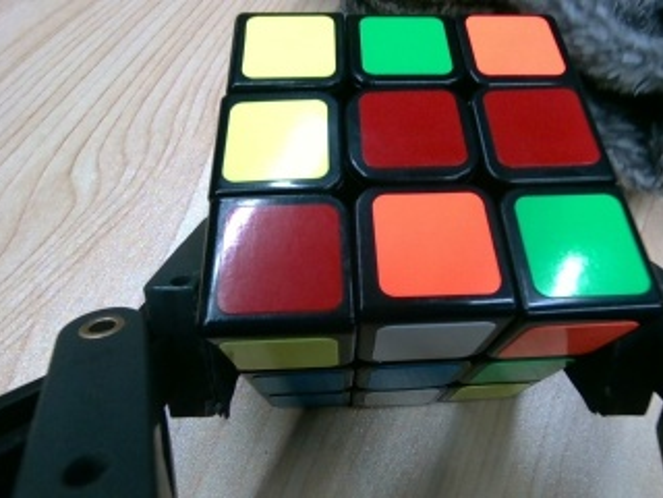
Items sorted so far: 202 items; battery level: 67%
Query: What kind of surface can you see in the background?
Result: It is a pale surface with a wood-grain pattern.
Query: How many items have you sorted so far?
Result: 202 items
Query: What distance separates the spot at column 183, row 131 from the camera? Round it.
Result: approx. 0.14 metres
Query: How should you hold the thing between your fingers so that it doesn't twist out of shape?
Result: Grip it firmly but gently on opposite sides, and keep the pressure even so that no layer turns.
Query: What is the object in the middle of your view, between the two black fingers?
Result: A Rubik's-style puzzle cube
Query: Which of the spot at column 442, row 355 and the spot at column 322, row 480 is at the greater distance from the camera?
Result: the spot at column 322, row 480
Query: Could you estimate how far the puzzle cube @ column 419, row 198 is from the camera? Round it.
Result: approx. 0.06 metres
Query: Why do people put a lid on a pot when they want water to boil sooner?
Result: The lid keeps heat and steam in, so the water warms up faster.
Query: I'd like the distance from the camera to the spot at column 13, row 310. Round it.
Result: approx. 0.12 metres
